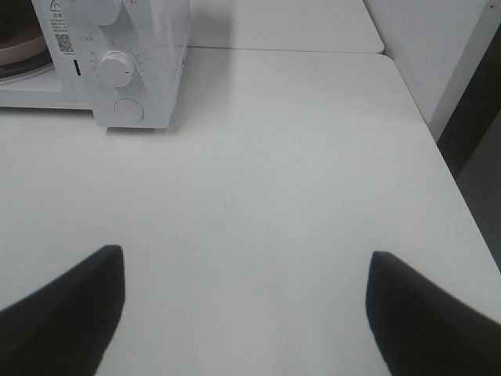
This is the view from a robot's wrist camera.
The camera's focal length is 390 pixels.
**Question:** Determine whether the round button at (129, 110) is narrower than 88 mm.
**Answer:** yes

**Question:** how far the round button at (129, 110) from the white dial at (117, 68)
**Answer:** 68 mm

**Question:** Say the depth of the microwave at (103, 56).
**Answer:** 438 mm

